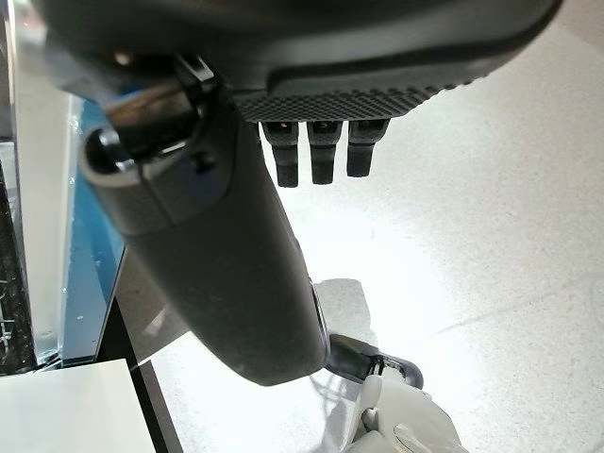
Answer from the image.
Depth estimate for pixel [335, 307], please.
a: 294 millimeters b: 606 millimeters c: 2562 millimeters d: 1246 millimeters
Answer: b
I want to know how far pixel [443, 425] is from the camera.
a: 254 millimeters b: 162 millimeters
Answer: a
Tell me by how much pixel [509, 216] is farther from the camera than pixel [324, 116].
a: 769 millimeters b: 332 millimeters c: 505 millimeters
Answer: c
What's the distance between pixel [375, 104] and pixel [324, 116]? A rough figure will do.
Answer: 14 millimeters
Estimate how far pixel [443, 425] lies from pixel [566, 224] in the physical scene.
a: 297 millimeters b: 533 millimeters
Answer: b
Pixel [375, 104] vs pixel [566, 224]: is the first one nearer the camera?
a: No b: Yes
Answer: b
